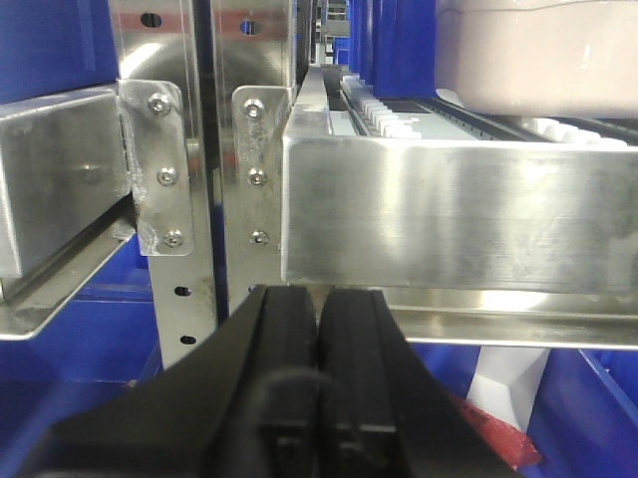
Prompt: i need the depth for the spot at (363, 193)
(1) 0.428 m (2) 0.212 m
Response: (2) 0.212 m

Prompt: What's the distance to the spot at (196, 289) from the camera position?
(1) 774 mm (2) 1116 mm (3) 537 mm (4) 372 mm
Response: (4) 372 mm

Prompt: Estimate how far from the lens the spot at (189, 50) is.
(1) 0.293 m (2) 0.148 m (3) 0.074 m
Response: (1) 0.293 m

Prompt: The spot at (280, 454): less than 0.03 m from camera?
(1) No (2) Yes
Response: (1) No

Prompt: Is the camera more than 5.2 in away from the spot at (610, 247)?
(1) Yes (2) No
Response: (1) Yes

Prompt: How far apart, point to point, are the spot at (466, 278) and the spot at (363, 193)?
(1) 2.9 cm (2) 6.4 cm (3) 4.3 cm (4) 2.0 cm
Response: (2) 6.4 cm

